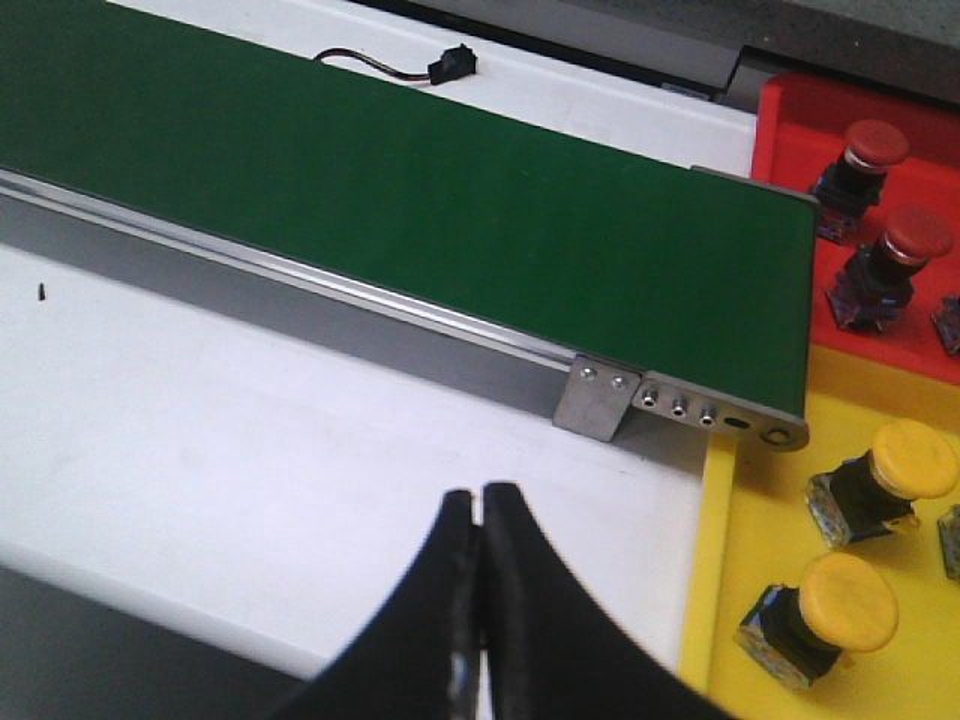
how far do my fingers have to go to hit the red button at (875, 141), each way
A rough figure will do.
Answer:
Right by 24 centimetres, up by 3 centimetres, forward by 37 centimetres
how far is the yellow button at (848, 603) off the gripper centerline, left or right? A rough figure will do.
Answer:
Right by 14 centimetres
Does reaching the yellow tray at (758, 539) mean moving the hand left or right?
Answer:
Right
